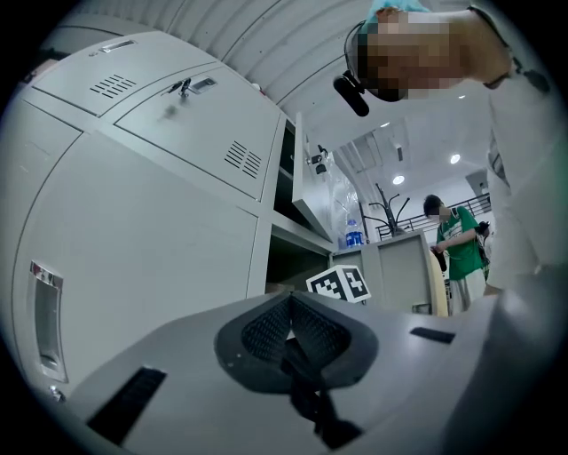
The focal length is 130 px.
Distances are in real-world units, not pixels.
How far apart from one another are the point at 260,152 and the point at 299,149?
9.2 cm

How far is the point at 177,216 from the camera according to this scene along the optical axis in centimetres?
12.7

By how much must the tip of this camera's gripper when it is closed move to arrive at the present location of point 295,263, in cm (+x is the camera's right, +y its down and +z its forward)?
(3.6, 9.5, 41.9)

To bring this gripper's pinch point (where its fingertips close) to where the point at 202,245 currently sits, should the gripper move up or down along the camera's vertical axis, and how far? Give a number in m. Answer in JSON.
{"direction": "up", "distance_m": 0.031}

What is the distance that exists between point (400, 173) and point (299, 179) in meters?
5.936

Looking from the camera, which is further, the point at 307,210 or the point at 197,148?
the point at 307,210

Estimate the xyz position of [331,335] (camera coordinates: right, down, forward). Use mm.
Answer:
(26, 62, 62)

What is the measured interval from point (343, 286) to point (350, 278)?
2.4cm

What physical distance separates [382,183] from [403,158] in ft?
4.444

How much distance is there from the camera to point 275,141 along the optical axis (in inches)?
12.65

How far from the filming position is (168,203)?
0.395 ft

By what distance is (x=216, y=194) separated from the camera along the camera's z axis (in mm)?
170

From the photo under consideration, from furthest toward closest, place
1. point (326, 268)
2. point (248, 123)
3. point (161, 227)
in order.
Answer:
point (326, 268)
point (248, 123)
point (161, 227)

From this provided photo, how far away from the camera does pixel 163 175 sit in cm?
12.0

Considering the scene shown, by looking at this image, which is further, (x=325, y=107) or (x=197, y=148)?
(x=325, y=107)

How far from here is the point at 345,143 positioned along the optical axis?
1.254 m

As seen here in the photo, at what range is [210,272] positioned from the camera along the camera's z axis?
13.9 centimetres

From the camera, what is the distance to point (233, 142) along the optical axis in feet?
0.709

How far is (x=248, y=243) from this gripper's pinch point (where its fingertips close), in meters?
0.104

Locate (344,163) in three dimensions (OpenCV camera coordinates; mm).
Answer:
(1827, -1957, 3693)

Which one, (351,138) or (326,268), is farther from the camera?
(351,138)

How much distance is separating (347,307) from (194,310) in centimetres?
14.6

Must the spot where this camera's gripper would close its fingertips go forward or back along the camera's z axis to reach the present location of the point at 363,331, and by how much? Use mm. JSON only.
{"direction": "back", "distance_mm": 59}

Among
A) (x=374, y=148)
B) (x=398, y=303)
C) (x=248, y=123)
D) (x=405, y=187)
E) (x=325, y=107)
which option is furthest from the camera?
(x=405, y=187)

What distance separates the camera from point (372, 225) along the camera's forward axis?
16.582 ft

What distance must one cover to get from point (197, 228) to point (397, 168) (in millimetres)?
5855

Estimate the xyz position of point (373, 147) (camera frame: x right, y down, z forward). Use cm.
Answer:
(277.5, -251.9, 342.1)
